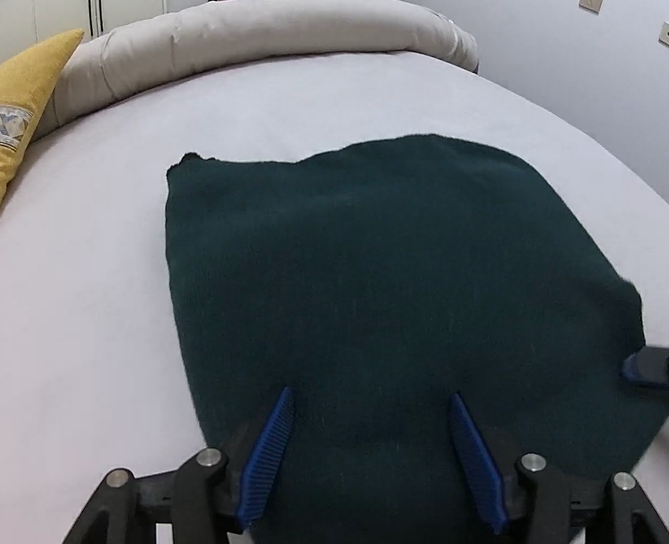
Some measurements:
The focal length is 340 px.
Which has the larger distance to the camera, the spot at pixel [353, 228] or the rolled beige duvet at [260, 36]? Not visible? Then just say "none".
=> the rolled beige duvet at [260, 36]
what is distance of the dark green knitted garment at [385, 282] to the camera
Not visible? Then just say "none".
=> roughly 5.5 in
